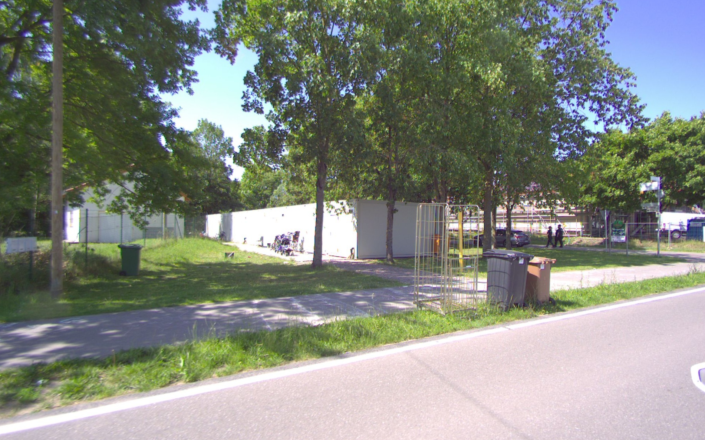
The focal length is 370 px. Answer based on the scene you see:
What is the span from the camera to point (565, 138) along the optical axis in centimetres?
1588

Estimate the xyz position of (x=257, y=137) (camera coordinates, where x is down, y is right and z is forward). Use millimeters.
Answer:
(-3069, -3648, 14109)

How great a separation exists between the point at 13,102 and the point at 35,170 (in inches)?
70.6

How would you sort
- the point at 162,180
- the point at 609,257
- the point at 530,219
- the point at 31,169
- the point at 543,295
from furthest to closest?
the point at 530,219, the point at 609,257, the point at 162,180, the point at 31,169, the point at 543,295

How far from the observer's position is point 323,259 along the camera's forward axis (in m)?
16.1

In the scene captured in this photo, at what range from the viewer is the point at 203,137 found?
5795 cm

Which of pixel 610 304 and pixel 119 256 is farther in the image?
pixel 119 256

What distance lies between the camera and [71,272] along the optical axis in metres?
11.1

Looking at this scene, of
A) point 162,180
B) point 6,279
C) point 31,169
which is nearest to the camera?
point 6,279

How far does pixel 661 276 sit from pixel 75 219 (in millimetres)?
28870

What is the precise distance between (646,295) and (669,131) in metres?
27.1

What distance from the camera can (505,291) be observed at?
628cm

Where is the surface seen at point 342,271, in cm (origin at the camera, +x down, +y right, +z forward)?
(155, -32, 1148)

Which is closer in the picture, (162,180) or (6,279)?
(6,279)

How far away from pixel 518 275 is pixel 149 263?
13427 millimetres

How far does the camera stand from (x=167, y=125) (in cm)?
1364

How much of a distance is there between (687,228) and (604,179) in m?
7.40

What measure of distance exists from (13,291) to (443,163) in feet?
43.2

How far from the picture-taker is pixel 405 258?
16.5 m

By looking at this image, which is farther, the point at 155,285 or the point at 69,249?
the point at 69,249

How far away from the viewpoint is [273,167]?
13.9 m

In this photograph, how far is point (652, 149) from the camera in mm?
31976

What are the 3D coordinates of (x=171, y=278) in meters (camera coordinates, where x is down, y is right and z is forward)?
(1.69, -5.39, 10.92)
